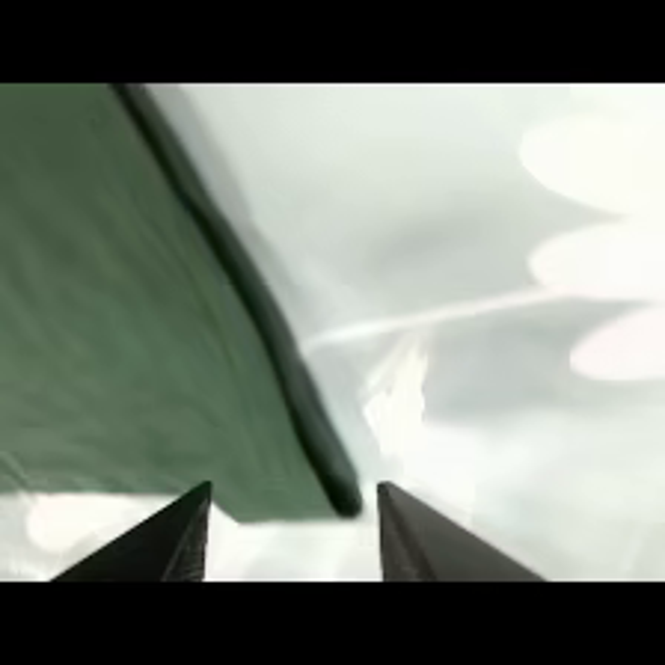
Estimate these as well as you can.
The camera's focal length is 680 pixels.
The point at column 203, row 117 is how far from the camera?
Answer: Its depth is about 15.9 cm.
Not the pixel distance, the real one: how far is the point at column 191, row 102 from the point at column 203, row 117?
Answer: roughly 0.4 cm
How far off is the point at column 348, row 218 from whoever took this picture?
Answer: I'd estimate 15.8 cm.
